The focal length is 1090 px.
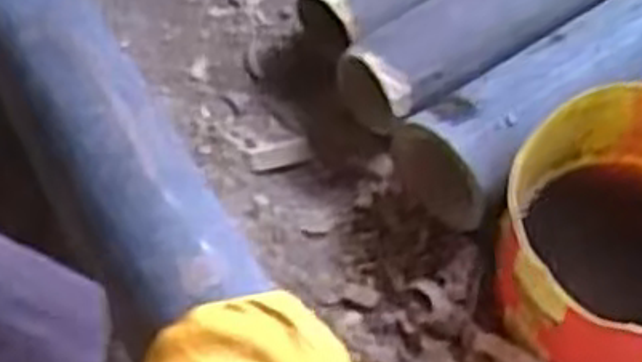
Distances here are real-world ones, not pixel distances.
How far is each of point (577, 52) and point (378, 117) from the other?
0.395 ft

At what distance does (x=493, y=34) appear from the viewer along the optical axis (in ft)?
2.05

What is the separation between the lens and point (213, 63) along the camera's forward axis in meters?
0.69

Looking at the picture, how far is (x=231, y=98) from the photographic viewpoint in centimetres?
67.3

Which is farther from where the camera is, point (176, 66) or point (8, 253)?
point (176, 66)

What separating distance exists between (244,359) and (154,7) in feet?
1.11

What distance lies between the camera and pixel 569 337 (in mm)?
503

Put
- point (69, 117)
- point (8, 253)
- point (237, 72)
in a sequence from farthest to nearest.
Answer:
point (237, 72)
point (69, 117)
point (8, 253)

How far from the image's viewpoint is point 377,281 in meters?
0.60

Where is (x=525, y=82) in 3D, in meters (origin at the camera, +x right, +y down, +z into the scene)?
(0.111, -0.053, 0.590)

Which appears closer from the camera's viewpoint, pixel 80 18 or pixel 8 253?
pixel 8 253

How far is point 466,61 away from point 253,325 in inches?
9.30

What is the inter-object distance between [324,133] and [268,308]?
0.697 ft

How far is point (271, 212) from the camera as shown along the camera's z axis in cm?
63.0

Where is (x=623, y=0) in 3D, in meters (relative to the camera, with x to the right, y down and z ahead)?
(0.173, -0.103, 0.622)

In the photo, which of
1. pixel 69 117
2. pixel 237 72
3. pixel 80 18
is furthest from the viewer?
pixel 237 72

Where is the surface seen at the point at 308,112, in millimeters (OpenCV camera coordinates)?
(-8, -41, 657)

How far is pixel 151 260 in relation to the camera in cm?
49.9

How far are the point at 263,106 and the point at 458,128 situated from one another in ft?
0.47

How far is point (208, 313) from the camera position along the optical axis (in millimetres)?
460

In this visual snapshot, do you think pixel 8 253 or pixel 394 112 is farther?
pixel 394 112

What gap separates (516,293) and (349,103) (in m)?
0.17

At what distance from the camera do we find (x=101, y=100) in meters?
0.56
